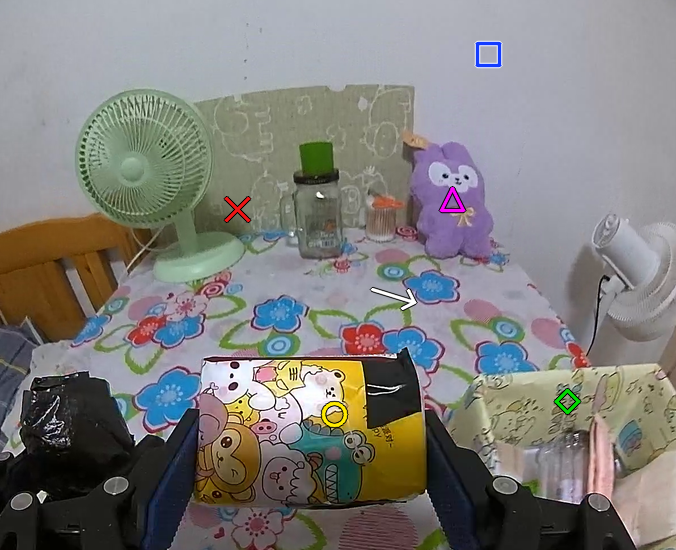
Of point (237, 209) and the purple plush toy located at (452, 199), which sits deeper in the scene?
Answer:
Point (237, 209).
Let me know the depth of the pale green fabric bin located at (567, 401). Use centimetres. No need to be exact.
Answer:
21 centimetres.
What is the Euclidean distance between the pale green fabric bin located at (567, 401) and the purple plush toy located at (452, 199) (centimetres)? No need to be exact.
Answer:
40 centimetres.
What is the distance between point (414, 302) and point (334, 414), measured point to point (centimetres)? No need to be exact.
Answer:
37 centimetres.
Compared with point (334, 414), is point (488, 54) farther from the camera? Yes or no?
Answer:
Yes.
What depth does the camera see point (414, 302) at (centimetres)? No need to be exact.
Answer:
45 centimetres.
